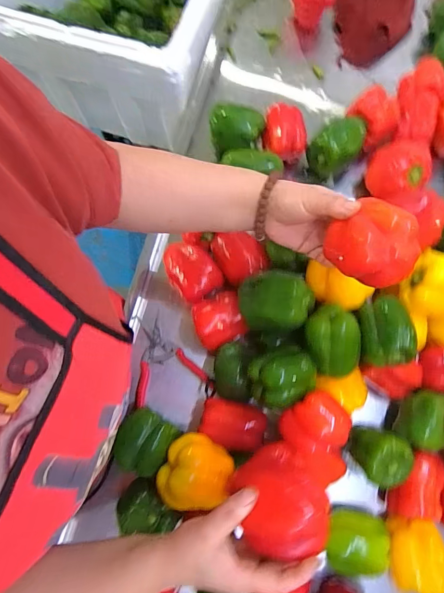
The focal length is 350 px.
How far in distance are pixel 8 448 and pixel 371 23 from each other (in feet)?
3.006

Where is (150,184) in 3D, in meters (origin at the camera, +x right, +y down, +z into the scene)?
(-0.080, -0.122, 0.427)

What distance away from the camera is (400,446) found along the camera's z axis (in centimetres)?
43.7

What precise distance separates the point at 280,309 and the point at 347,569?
366mm

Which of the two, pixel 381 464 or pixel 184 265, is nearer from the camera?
pixel 381 464

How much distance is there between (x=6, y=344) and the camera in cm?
23.2

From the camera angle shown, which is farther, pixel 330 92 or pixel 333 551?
pixel 330 92

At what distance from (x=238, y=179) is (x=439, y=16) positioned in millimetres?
669

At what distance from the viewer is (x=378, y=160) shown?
58.3 centimetres

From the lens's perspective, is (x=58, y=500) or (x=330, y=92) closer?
(x=58, y=500)

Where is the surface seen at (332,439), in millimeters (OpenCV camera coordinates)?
(137, 178, 410)

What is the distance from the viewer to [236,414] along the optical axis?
1.595 feet

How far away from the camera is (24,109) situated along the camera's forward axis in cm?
25.3

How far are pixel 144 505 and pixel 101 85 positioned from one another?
81.9 centimetres

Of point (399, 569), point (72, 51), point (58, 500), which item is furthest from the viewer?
point (72, 51)

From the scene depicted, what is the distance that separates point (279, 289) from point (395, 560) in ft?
1.303

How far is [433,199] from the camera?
51.3 centimetres

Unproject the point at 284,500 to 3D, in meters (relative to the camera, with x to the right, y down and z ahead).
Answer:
(0.057, 0.186, 0.295)

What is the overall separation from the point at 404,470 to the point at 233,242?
0.417m

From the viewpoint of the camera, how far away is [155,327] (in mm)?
597

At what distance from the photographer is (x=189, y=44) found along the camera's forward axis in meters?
0.749

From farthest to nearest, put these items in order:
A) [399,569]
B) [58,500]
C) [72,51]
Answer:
[72,51]
[399,569]
[58,500]

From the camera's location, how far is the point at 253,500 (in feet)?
0.952
